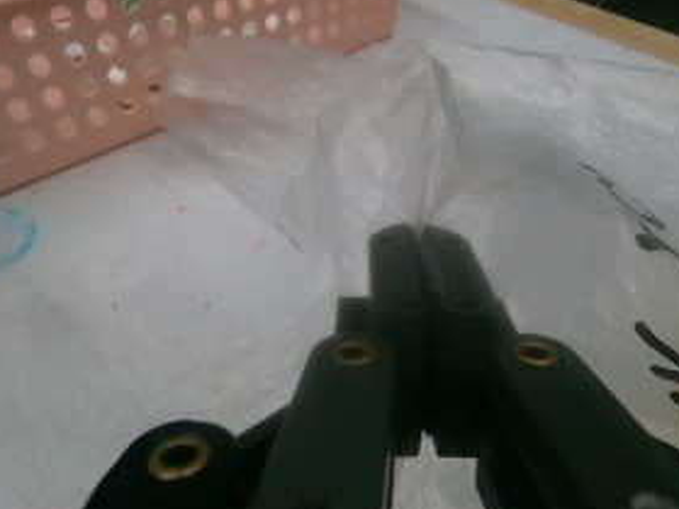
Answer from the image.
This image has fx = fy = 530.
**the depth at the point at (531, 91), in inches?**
11.7

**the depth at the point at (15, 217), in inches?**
9.5

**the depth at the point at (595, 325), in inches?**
7.5

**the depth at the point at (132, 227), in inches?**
9.3

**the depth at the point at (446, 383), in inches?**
3.1

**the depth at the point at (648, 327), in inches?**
7.4

